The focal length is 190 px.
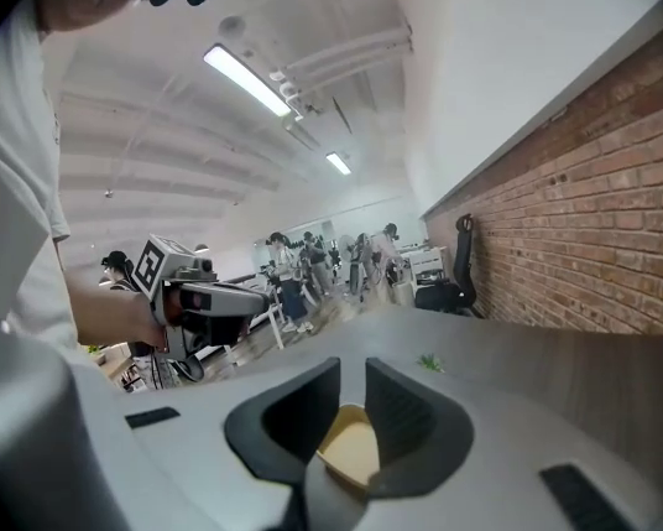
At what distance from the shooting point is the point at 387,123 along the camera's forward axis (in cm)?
274.0

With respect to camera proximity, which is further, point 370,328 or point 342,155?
point 342,155

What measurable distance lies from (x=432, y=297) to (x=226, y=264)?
556.9 centimetres

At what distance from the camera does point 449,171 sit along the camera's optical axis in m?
1.400

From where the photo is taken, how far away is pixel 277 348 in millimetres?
2460

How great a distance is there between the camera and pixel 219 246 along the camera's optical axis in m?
5.409

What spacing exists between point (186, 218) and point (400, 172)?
624.3 centimetres

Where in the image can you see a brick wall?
(620,241)

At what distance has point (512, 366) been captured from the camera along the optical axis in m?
0.277

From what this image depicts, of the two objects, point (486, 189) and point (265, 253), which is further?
point (265, 253)

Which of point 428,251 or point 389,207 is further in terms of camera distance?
point 389,207

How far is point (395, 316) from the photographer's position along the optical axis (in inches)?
31.08

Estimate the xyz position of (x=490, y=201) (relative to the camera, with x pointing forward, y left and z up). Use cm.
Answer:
(103.0, -113.9, 48.1)

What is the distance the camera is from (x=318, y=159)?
435.1 cm

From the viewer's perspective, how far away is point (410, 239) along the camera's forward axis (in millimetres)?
4538

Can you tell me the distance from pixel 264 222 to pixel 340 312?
381.7 centimetres

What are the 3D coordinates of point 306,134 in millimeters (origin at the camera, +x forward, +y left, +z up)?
(2323, 394, 1834)

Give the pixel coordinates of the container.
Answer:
(350, 447)

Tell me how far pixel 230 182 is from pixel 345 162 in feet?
9.991
